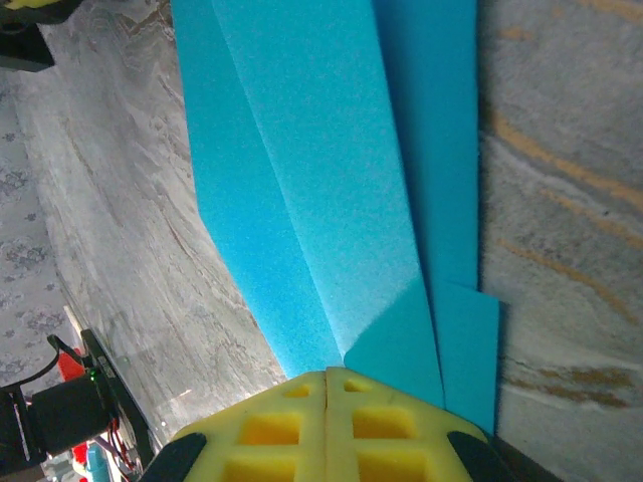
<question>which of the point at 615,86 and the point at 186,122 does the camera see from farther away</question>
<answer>the point at 186,122</answer>
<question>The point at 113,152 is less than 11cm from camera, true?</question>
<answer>no</answer>
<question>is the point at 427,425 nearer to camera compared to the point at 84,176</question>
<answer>yes</answer>
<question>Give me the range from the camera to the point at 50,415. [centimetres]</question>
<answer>35.3cm</answer>
